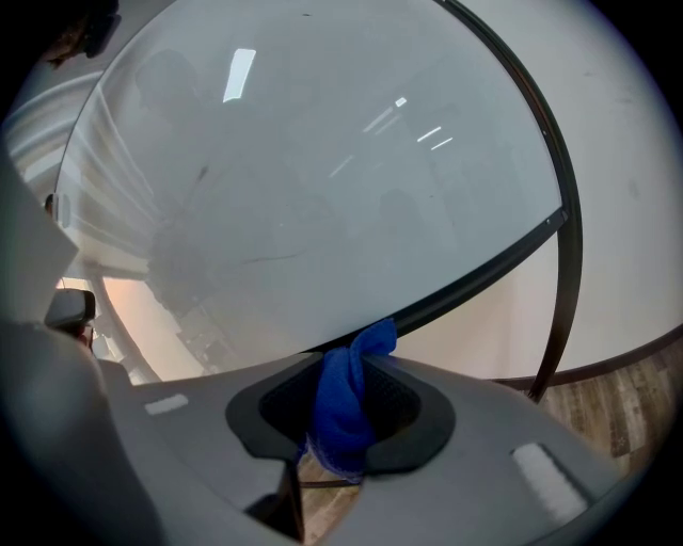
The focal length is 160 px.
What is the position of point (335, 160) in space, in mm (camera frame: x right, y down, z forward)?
(-3, -66, 84)

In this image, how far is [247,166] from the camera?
0.082 m

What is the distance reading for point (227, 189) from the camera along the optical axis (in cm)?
8.5

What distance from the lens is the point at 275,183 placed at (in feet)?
0.281

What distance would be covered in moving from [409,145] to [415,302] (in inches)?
4.04

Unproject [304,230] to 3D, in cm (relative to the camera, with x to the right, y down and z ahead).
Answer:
(-2.2, -2.5, 9.3)

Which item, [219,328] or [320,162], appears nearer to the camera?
[320,162]

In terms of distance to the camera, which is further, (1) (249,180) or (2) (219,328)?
(2) (219,328)

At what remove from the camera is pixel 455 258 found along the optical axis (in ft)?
0.321

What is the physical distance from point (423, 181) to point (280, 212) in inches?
3.55

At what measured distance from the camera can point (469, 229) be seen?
94 mm

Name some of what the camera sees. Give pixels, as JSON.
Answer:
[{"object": "bunched blue cloth", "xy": [349, 411]}]

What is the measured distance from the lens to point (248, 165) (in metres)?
0.082

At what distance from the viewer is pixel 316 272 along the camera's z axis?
98 mm

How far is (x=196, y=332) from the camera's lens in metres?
0.107

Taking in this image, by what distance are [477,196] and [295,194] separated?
0.408 ft

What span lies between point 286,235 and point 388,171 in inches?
2.87
